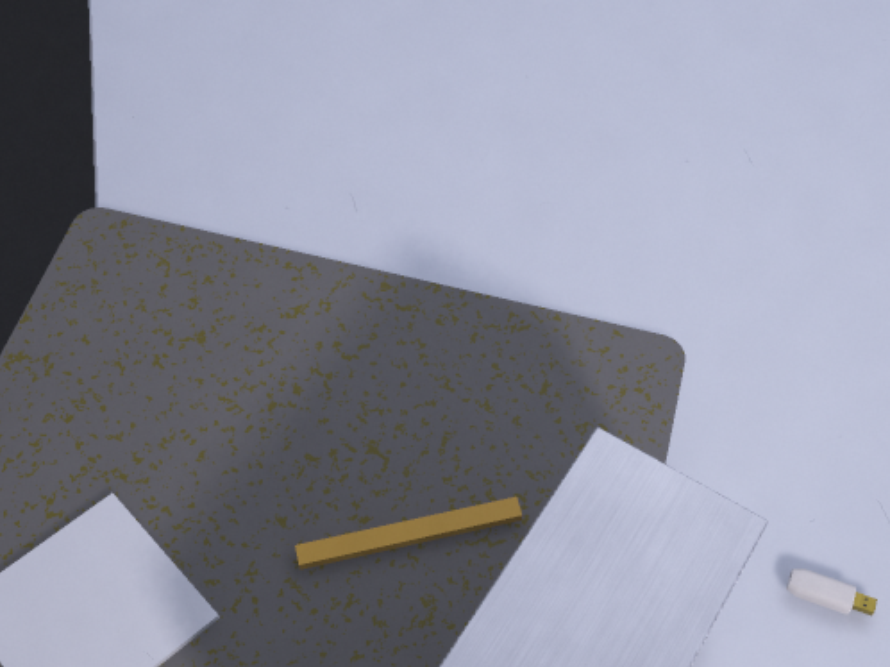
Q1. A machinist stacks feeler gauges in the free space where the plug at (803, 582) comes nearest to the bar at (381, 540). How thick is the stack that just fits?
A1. About 0.146 m

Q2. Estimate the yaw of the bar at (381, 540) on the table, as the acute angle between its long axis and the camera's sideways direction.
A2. About 13 degrees

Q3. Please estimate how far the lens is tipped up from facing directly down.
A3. About 33 degrees

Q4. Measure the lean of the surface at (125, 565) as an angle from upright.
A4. About 90 degrees

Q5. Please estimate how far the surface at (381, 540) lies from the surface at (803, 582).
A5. About 0.224 m

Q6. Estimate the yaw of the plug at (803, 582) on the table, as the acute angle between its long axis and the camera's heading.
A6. About 70 degrees

